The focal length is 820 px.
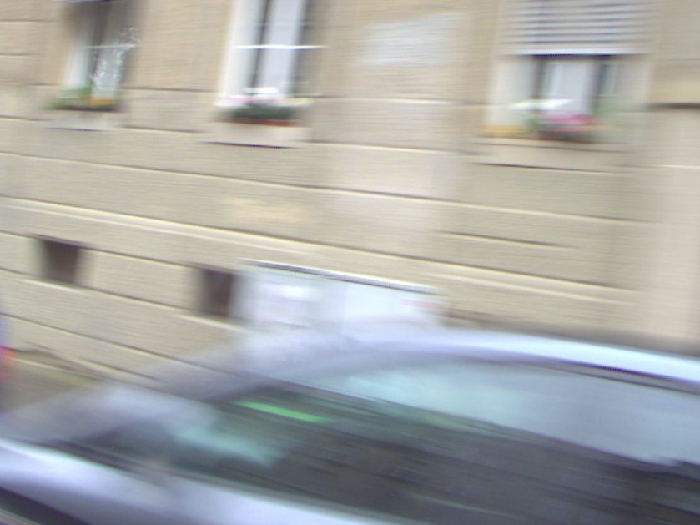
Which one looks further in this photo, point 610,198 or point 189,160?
point 189,160

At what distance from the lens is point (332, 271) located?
6.94 metres

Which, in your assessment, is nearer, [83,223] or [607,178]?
[607,178]

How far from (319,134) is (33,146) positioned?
3.60 metres

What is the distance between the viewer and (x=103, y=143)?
833cm

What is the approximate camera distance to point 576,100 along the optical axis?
6544 millimetres

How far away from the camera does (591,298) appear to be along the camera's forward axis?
19.8ft

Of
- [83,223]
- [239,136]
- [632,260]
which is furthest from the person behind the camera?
[83,223]

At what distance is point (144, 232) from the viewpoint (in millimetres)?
7877

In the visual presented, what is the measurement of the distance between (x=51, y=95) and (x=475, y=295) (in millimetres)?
5174

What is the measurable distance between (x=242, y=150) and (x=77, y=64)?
271 cm

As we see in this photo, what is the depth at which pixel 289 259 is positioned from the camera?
7158 millimetres

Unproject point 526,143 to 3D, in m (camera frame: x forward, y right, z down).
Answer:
(6.37, 1.32, -0.87)

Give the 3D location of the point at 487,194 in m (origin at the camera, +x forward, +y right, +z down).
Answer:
(6.49, 1.05, -0.50)

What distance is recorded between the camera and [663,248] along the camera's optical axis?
5757mm

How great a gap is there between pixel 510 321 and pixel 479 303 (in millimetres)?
260

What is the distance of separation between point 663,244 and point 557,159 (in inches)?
39.3

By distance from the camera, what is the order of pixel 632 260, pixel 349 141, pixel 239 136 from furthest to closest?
pixel 239 136, pixel 349 141, pixel 632 260

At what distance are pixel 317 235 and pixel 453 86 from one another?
64.7 inches

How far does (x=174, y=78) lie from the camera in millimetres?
7990

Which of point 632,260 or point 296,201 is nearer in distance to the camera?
point 632,260

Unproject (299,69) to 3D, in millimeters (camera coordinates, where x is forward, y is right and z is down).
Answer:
(8104, -515, -1826)

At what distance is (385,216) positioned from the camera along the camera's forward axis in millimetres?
6784
